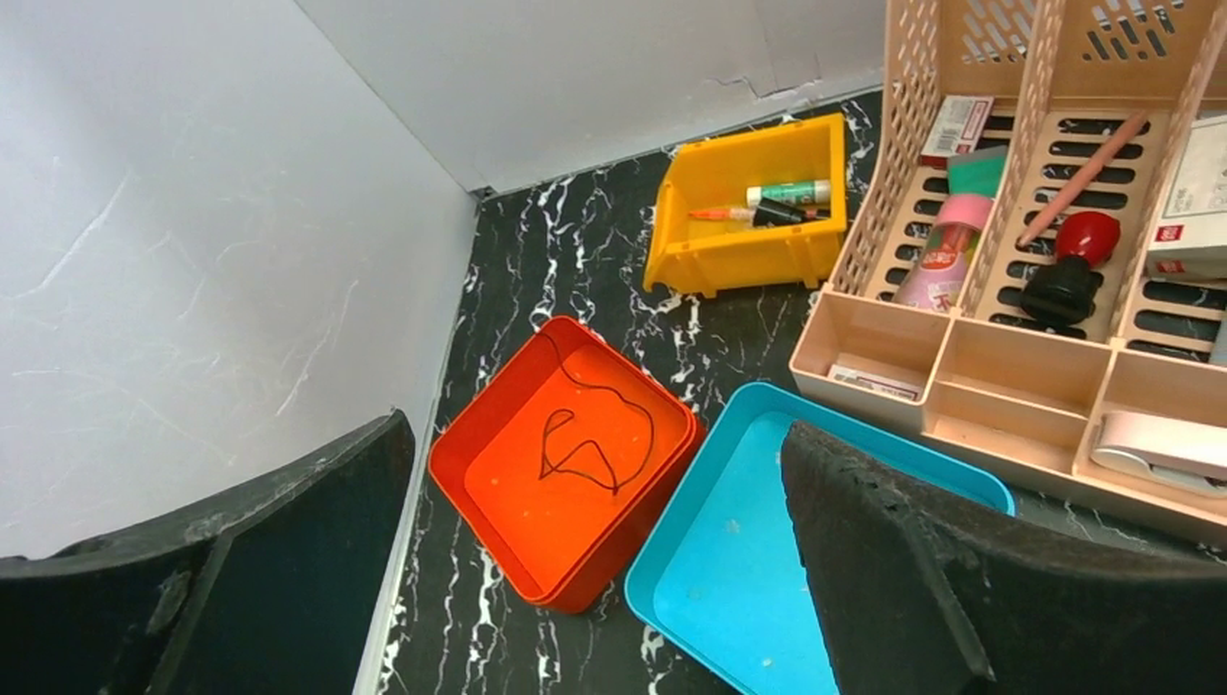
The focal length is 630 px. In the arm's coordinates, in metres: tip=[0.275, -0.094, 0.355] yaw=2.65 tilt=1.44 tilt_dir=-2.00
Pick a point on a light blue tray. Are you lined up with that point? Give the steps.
Light blue tray: pixel (718, 590)
Going straight down, the gripper lands at: (803, 626)
Offset right in the image ≈ -0.056 m
Offset up in the image ≈ 0.028 m
Image right, in the arm's axes = (cos(yaw), sin(yaw)) = (cos(2.65), sin(2.65)) = (-0.882, 0.472)
Image up, in the arm's axes = (-sin(yaw), cos(yaw)) = (-0.472, -0.882)
Move = offset right × image right + offset up × image up = -0.056 × (-0.882, 0.472) + 0.028 × (-0.472, -0.882) = (0.036, -0.051) m
Target = tip + move = (0.275, -0.094) + (0.036, -0.051) = (0.311, -0.145) m
Distance to move = √(0.036² + (-0.051)²) = 0.062 m
Lined up (within 0.02 m)? 0.062 ≥ 0.02, so no
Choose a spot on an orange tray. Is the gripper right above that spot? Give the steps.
Orange tray: pixel (565, 452)
Going straight down, the gripper lands at: (803, 626)
Offset right in the image ≈ -0.181 m
Offset up in the image ≈ 0.154 m
Image right, in the arm's axes = (cos(yaw), sin(yaw)) = (cos(2.65), sin(2.65)) = (-0.882, 0.472)
Image up, in the arm's axes = (-sin(yaw), cos(yaw)) = (-0.472, -0.882)
Move = offset right × image right + offset up × image up = -0.181 × (-0.882, 0.472) + 0.154 × (-0.472, -0.882) = (0.087, -0.221) m
Target = tip + move = (0.275, -0.094) + (0.087, -0.221) = (0.362, -0.315) m
Distance to move = √(0.087² + (-0.221)²) = 0.238 m
Lined up (within 0.02 m)? 0.238 ≥ 0.02, so no
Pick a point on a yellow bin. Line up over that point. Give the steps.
Yellow bin: pixel (709, 257)
Going straight down, the gripper lands at: (803, 626)
Offset right in the image ≈ -0.022 m
Offset up in the image ≈ 0.275 m
Image right, in the arm's axes = (cos(yaw), sin(yaw)) = (cos(2.65), sin(2.65)) = (-0.882, 0.472)
Image up, in the arm's axes = (-sin(yaw), cos(yaw)) = (-0.472, -0.882)
Move = offset right × image right + offset up × image up = -0.022 × (-0.882, 0.472) + 0.275 × (-0.472, -0.882) = (-0.110, -0.253) m
Target = tip + move = (0.275, -0.094) + (-0.110, -0.253) = (0.165, -0.347) m
Distance to move = √((-0.110)² + (-0.253)²) = 0.276 m
Lined up to begin with (within 0.02 m)? 0.276 ≥ 0.02, so no
